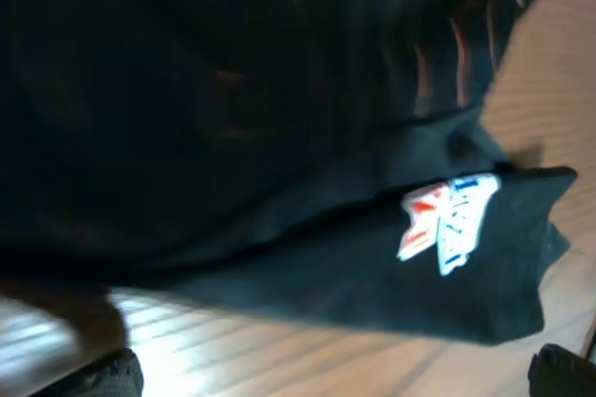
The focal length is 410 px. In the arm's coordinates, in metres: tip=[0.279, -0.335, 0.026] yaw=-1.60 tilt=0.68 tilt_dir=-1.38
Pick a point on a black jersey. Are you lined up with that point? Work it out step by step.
Black jersey: pixel (182, 147)
Where the gripper would land if lowered vertically: (260, 308)
Error right in the picture ≈ -0.017 m
Error up in the picture ≈ 0.049 m
Picture right, in the arm's axes = (cos(yaw), sin(yaw)) = (cos(-1.60), sin(-1.60)) = (-0.029, -1.000)
Picture up, in the arm's axes = (-sin(yaw), cos(yaw)) = (1.000, -0.029)
Move = error right · picture right + error up · picture up = -0.017 · (-0.029, -1.000) + 0.049 · (1.000, -0.029) = (0.049, 0.016) m
Goal = tip + move = (0.279, -0.335) + (0.049, 0.016) = (0.328, -0.319) m
Length of the move = √(0.049² + 0.016²) = 0.052 m
Lined up (within 0.02 m)? 0.052 ≥ 0.02, so no
